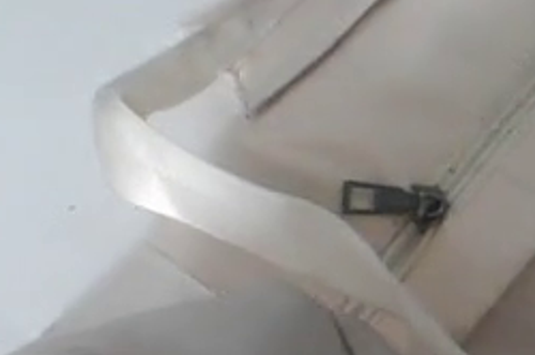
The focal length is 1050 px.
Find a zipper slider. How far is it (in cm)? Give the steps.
Position in the image: (424, 204)
Opposite edges: (343, 195), (445, 212)
Apparent size = √((445 - 343)² + (212 - 195)²) = 103 px
True size ≈ 3.3 cm
Depth = focal length × true size / apparent size = 1050 × 3.3 / 103 = 33.6 cm
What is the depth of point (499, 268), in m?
0.320
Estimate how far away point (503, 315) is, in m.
0.318
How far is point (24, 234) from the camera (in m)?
0.422
